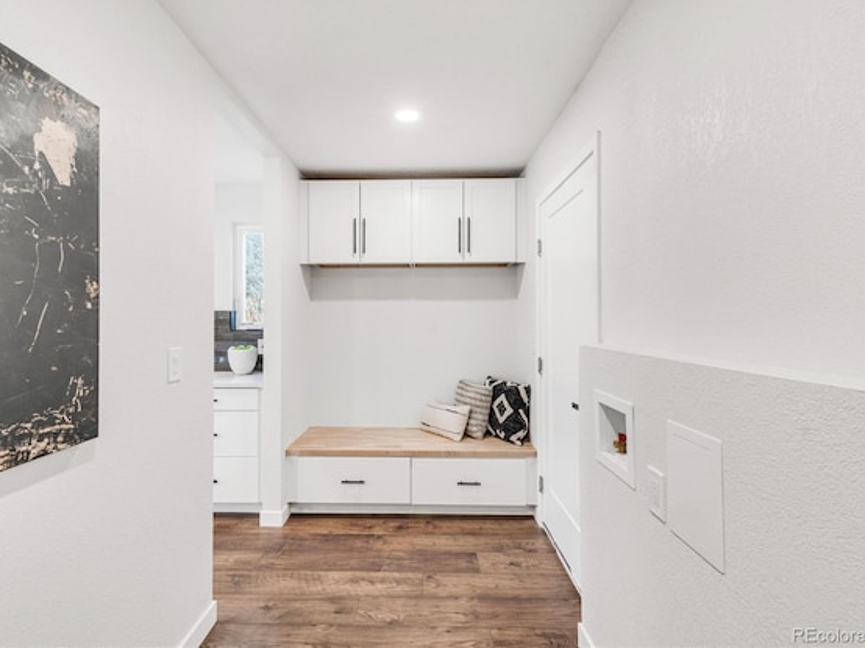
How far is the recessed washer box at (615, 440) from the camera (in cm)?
170.5
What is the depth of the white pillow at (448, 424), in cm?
372.5
